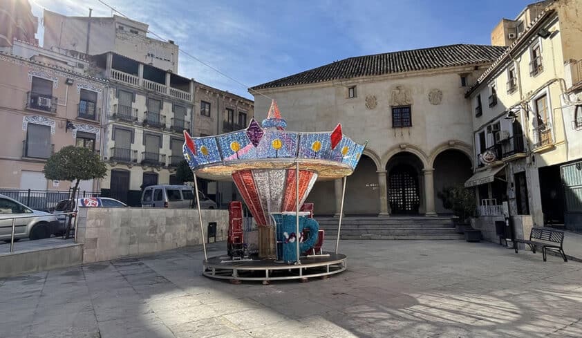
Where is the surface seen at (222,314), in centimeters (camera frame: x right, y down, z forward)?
(-96, 203, 482)

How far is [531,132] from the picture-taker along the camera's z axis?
14023 millimetres

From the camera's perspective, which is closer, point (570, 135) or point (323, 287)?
point (323, 287)

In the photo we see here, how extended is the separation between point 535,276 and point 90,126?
2572 centimetres

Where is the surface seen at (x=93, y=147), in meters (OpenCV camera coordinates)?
(-13.60, -1.48, 23.84)

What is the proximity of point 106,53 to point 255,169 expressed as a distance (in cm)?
2277

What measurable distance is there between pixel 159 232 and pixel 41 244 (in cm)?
368

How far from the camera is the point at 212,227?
15.4 m

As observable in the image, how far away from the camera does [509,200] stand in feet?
51.9

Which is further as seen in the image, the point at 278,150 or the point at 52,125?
the point at 52,125

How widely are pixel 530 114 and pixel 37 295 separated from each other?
55.7ft

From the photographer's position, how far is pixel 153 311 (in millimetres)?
5047

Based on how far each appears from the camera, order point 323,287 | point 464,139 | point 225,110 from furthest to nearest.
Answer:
point 225,110
point 464,139
point 323,287

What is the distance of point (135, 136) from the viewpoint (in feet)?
84.5

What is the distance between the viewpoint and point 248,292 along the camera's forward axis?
6.18 m

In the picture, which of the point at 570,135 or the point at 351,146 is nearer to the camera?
the point at 351,146

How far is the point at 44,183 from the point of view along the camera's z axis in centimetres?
2161

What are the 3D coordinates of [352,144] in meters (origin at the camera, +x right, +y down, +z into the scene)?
(1.39, -0.56, 7.86)

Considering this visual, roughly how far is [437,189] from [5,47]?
92.1 ft

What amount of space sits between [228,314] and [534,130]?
14351 millimetres

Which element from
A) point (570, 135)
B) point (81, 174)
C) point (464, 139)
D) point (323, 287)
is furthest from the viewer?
point (464, 139)

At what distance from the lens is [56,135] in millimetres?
22453

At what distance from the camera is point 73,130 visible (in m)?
23.1
